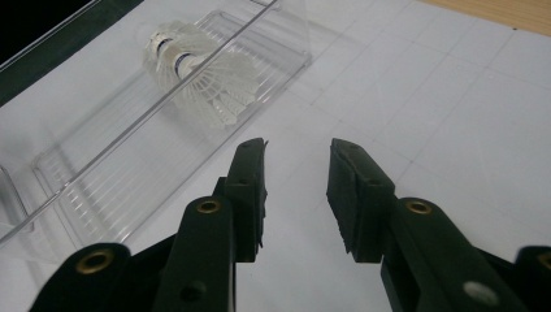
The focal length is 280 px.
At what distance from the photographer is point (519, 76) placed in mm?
209

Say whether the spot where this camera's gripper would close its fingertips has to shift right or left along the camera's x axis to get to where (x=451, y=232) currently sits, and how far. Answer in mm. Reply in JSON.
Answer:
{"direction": "right", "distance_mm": 30}

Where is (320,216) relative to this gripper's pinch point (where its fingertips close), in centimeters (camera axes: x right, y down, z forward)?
(2.2, 3.4, 7.8)

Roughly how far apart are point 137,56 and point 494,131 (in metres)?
0.350

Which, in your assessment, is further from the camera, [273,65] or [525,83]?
[273,65]

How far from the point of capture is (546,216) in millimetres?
163

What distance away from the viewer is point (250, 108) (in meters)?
0.249

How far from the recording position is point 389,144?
8.07 inches

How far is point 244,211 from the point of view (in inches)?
3.03

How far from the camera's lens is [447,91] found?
0.708 ft

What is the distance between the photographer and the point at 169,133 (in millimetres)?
255

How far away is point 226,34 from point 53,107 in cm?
21.0

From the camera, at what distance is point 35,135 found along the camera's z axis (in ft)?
0.973

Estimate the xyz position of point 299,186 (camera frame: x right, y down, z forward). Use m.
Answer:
(0.018, 0.022, 0.205)

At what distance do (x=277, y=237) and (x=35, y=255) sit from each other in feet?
0.653

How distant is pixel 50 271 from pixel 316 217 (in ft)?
0.684

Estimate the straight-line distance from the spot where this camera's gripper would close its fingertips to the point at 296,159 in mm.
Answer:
104

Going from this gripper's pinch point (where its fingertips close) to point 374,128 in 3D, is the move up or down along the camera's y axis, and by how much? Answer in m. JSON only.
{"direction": "up", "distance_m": 0.028}

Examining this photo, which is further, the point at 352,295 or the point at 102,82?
the point at 102,82

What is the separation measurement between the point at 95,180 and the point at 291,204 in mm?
177

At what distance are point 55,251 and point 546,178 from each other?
0.351m

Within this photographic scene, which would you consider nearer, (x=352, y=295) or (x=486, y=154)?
(x=352, y=295)

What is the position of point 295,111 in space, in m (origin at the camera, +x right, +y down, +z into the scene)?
(0.017, -0.038, 0.238)

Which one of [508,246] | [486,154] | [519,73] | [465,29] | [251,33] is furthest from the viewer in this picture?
[251,33]

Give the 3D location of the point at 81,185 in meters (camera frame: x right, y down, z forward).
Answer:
(-0.172, 0.026, 0.249)

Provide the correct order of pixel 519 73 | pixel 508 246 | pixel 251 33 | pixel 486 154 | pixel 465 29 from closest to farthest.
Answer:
1. pixel 508 246
2. pixel 486 154
3. pixel 519 73
4. pixel 465 29
5. pixel 251 33

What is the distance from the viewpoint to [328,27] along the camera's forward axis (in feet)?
0.914
